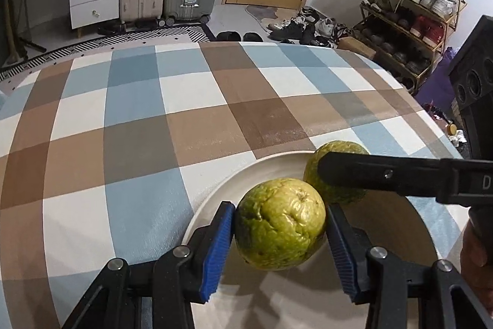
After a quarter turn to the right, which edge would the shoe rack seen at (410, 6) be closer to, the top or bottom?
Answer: Bottom.
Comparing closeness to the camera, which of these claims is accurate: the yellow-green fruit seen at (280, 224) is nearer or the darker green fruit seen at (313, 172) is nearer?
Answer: The yellow-green fruit is nearer.
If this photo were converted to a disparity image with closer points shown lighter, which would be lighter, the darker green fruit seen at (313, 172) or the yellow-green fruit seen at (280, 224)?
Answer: The yellow-green fruit.
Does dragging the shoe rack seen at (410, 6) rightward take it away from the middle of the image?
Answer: Yes.
